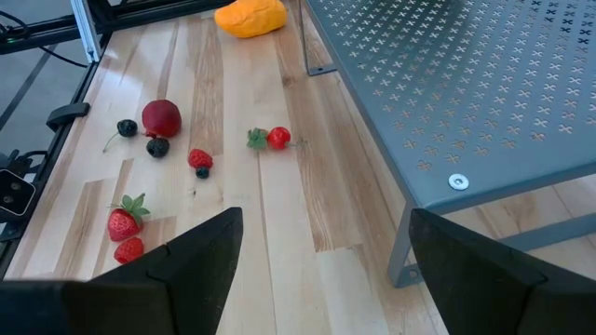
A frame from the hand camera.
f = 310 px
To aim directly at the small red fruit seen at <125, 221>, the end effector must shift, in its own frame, down.
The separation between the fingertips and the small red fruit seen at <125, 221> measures 265 millimetres.
